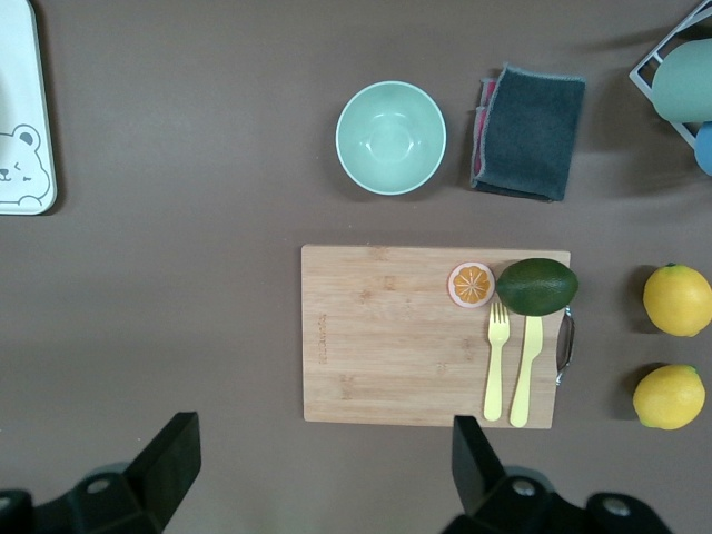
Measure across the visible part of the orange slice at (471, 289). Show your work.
True size ~ 5.8 cm
Opposite edges: (471, 261), (471, 307)
Apparent size = 307 - 261 = 46 px
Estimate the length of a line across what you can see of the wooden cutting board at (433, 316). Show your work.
True size ~ 24.1 cm
Opposite edges: (432, 425), (435, 248)
Apparent size = sqrt((435 - 432)**2 + (425 - 248)**2) = 177 px
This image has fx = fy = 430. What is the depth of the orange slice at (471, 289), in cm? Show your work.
Distance from the camera = focal length * true size / apparent size = 430 * 5.8 / 46 = 54.2 cm
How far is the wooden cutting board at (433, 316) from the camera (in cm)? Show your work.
Distance from the camera = focal length * true size / apparent size = 430 * 24.1 / 177 = 58.5 cm
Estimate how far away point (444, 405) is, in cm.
57.4
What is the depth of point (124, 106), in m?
0.53
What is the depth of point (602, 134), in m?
0.51
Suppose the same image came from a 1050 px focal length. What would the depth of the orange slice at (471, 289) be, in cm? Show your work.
Distance from the camera = focal length * true size / apparent size = 1050 * 5.8 / 46 = 132.4 cm
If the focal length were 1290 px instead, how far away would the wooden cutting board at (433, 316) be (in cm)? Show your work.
Distance from the camera = focal length * true size / apparent size = 1290 * 24.1 / 177 = 175.6 cm
